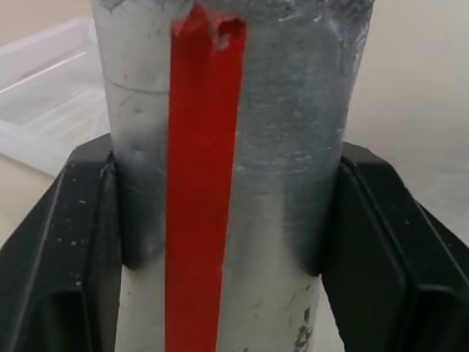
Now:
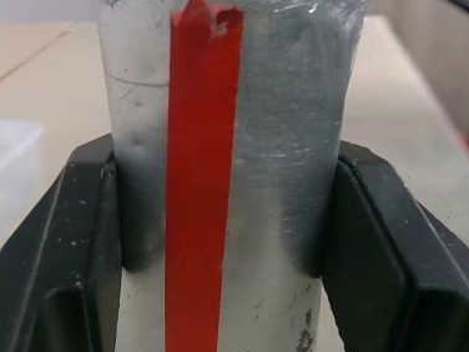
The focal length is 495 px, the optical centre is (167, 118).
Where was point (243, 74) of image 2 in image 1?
moved
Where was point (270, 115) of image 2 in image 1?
moved
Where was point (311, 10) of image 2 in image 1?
moved
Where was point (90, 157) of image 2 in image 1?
on the gripper
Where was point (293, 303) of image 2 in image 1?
on the gripper
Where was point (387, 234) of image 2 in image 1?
on the gripper
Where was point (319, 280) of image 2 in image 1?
on the gripper
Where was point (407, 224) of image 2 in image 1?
on the gripper
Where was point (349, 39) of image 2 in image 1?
on the gripper
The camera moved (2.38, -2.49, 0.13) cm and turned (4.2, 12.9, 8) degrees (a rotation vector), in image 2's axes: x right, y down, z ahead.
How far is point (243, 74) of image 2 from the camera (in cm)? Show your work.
Match in image 1: it moved, so can't triangulate
Depth by eye ≈ 6.6 cm
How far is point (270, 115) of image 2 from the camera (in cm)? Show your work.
Match in image 1: it moved, so can't triangulate
Depth by eye ≈ 6.8 cm
